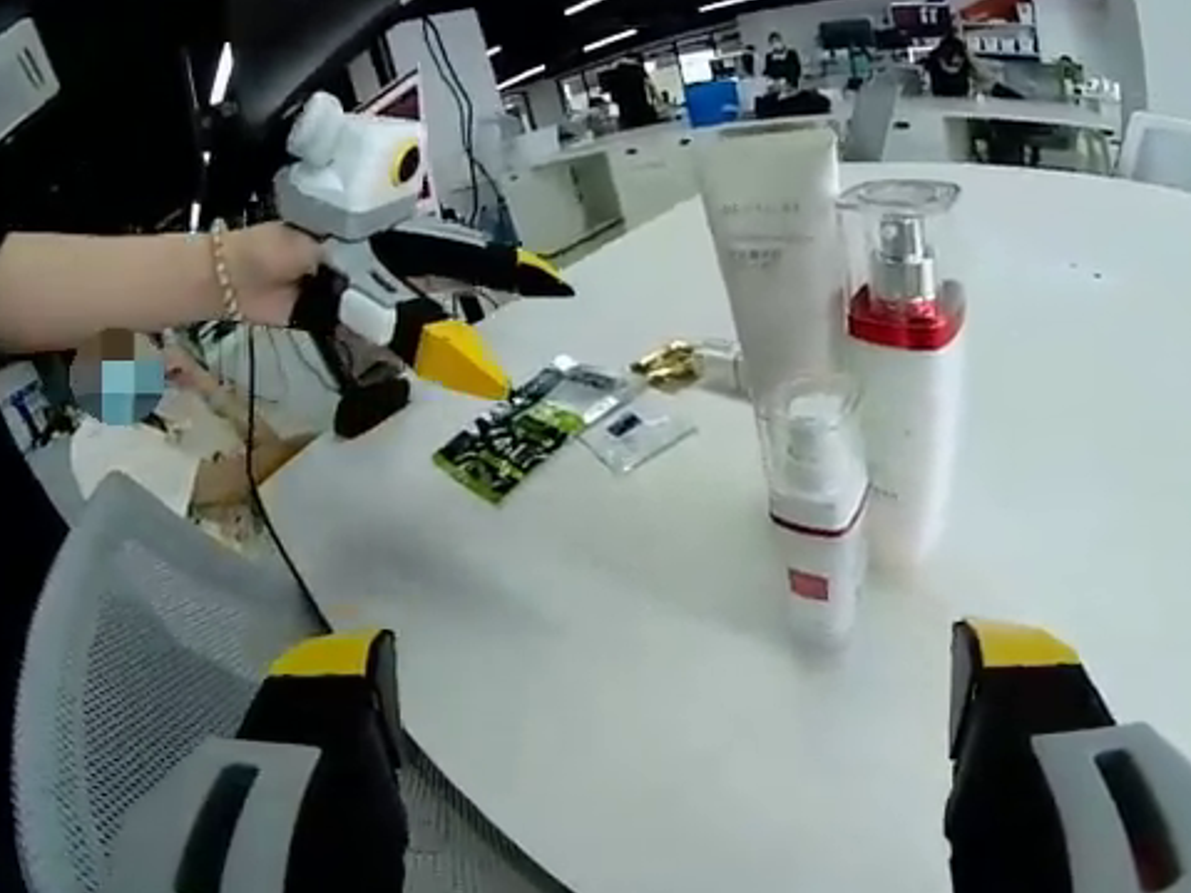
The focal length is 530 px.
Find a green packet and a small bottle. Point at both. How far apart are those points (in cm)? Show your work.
Green packet: pixel (518, 436), depth ≈ 40.1 cm
Small bottle: pixel (816, 473), depth ≈ 14.8 cm
Difference in the image plane ≈ 16.4 cm
Depth difference = 40.1 - 14.8 = 25.3 cm
Straight-line distance = sqrt(difference in the image plane^2 + depth difference^2) = sqrt(16.4^2 + 25.3^2) = 30.2 cm
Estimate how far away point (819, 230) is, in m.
0.172
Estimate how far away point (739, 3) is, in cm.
452.6
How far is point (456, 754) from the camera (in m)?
0.187
